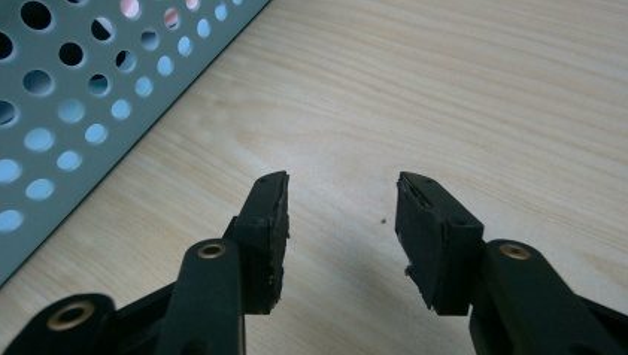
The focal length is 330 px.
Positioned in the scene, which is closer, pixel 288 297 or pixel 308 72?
pixel 288 297

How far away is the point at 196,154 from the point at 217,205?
31 mm

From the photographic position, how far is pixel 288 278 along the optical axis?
12.8cm

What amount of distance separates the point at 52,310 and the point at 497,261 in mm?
81

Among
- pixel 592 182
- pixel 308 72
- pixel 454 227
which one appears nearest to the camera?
pixel 454 227

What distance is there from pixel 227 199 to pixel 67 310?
91 millimetres

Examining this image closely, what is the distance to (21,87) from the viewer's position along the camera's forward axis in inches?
4.19

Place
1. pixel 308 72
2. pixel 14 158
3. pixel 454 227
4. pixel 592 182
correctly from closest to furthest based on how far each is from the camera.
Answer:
pixel 454 227 < pixel 14 158 < pixel 592 182 < pixel 308 72

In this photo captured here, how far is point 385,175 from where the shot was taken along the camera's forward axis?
0.146m

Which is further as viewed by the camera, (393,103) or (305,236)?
(393,103)

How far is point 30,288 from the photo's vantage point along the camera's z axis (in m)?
0.132

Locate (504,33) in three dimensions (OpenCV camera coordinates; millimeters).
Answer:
(108, -81, 182)

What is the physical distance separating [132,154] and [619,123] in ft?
0.765

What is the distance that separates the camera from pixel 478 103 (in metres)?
0.160

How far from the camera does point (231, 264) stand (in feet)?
0.212

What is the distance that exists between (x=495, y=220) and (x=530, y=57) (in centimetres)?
10.0

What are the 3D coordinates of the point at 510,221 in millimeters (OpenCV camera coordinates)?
(81, 18, 132)

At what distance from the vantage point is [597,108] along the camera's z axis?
0.154 metres

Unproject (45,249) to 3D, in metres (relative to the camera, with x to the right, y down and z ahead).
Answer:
(-0.116, 0.031, 0.140)

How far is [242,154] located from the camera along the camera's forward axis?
6.15 inches

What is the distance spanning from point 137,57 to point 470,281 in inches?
5.92

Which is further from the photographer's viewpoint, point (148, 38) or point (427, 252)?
point (148, 38)

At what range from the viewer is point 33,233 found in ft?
0.434
